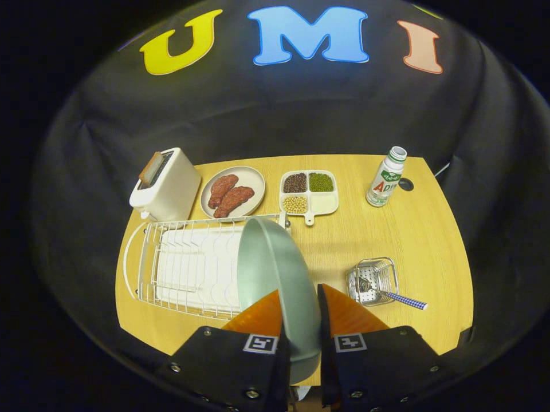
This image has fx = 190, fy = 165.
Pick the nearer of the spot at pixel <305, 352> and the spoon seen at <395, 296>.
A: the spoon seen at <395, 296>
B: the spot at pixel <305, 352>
B

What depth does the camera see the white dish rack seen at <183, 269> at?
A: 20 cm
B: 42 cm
B

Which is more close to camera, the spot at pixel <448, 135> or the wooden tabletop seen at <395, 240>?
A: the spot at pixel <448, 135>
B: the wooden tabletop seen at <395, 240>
B

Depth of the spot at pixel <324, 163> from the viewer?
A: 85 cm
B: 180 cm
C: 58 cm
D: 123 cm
C

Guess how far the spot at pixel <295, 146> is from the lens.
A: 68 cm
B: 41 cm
A

